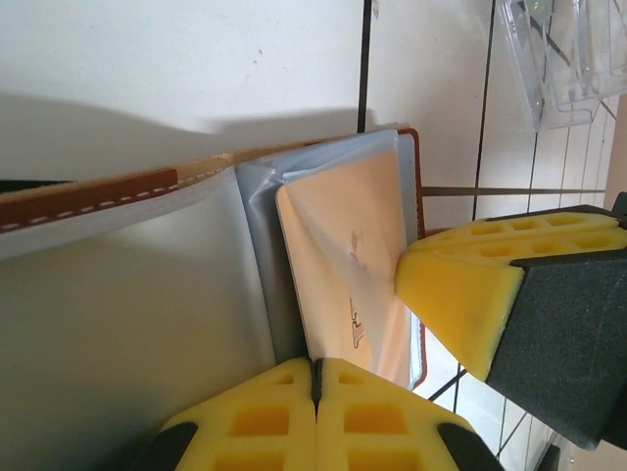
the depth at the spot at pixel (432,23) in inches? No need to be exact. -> About 6 inches
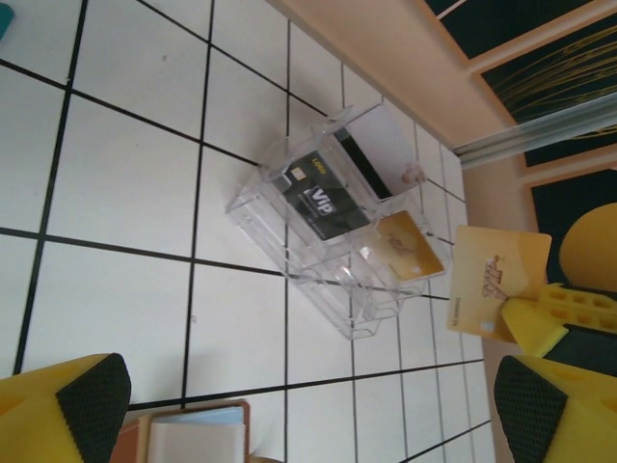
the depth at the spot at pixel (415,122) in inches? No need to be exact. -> About 26 inches
